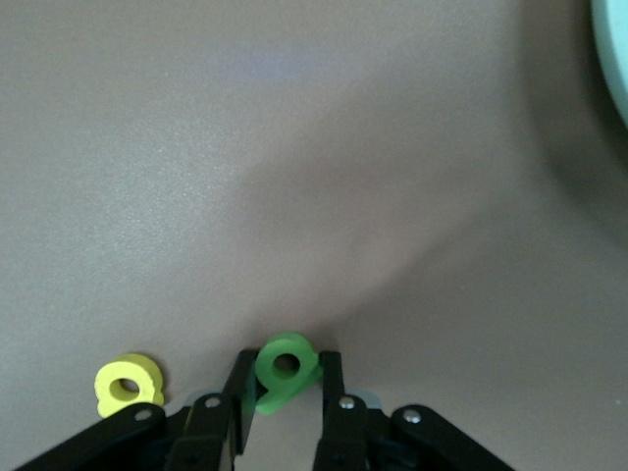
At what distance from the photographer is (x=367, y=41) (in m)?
0.14

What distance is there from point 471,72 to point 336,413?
12.8 cm

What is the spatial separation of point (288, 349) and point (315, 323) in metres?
0.01

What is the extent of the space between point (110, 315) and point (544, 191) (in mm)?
181

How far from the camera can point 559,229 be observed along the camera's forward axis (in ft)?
0.48

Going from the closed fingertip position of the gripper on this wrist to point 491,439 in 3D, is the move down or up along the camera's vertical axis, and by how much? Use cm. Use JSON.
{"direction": "down", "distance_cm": 2.8}

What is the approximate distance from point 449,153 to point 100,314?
0.15m

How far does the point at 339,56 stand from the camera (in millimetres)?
140

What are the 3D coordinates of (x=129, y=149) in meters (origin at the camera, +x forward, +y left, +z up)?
(0.146, 0.073, 0.034)

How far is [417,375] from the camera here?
0.16 meters

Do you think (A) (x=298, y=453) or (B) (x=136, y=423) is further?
(A) (x=298, y=453)

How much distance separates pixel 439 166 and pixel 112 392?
16.0 centimetres

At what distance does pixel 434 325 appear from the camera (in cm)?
15.6

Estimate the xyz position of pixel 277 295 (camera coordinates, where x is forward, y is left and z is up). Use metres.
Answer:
(0.155, 0.016, -0.024)

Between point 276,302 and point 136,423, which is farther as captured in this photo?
point 276,302

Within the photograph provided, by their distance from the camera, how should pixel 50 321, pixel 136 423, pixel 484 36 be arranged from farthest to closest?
1. pixel 50 321
2. pixel 484 36
3. pixel 136 423

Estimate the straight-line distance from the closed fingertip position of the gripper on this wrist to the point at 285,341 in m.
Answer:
0.02

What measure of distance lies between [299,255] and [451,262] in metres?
0.06

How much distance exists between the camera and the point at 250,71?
0.463 feet

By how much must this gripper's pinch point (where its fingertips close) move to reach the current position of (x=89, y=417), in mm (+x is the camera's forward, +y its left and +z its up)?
(1, 88, -19)

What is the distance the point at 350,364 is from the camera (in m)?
0.16

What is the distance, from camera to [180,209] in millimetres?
150

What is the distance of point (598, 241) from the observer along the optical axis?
0.487ft

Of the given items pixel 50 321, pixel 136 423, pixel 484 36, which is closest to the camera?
pixel 136 423

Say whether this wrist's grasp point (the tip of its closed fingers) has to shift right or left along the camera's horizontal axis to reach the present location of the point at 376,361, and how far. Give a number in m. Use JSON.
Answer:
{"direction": "right", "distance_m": 0.036}

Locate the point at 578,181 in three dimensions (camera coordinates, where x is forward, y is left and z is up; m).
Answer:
(0.144, -0.101, 0.022)
